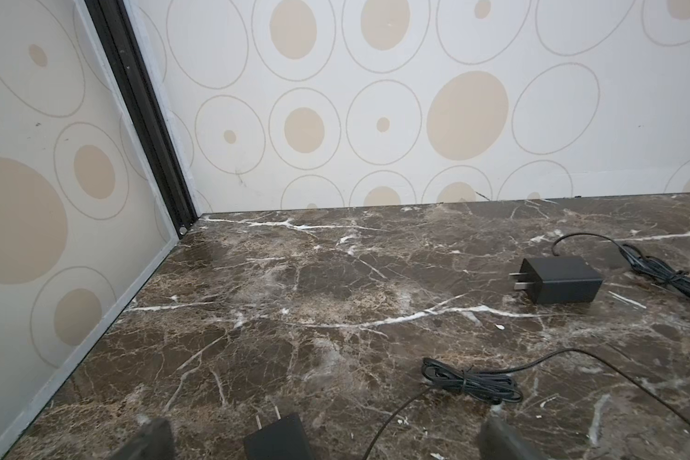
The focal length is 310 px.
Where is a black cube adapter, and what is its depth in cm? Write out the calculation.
Location: (558, 279)
Endpoints: (555, 256), (557, 302)
Apparent size = sqrt((557 - 555)**2 + (302 - 256)**2) = 46 px
Actual size ~ 4.0 cm
Distance from the camera = focal length * actual size / apparent size = 310 * 4.0 / 46 = 27.0 cm
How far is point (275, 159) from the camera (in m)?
0.470
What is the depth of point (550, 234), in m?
0.357
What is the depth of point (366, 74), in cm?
40.3
